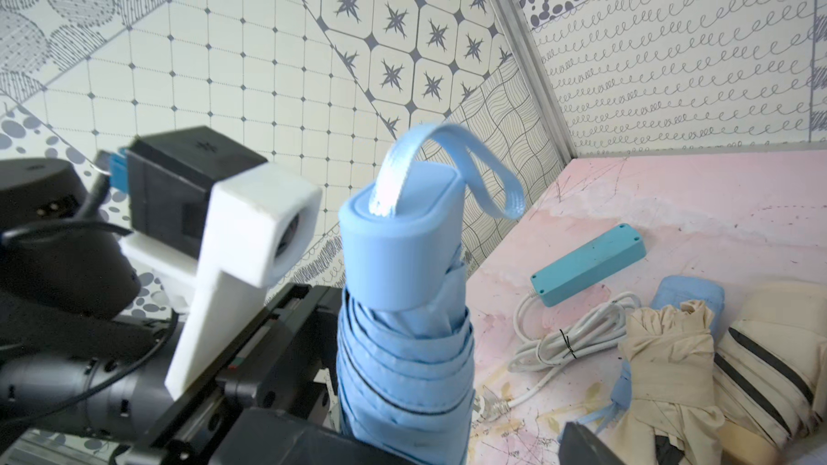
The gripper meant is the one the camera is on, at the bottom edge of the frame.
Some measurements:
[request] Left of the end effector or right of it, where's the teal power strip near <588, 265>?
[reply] From what I can see, right.
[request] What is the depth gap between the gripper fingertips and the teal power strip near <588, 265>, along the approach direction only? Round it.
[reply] It's 0.35 m.
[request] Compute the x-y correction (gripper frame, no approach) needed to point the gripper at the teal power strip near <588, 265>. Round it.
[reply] Move 0.22 m right and 0.11 m down.
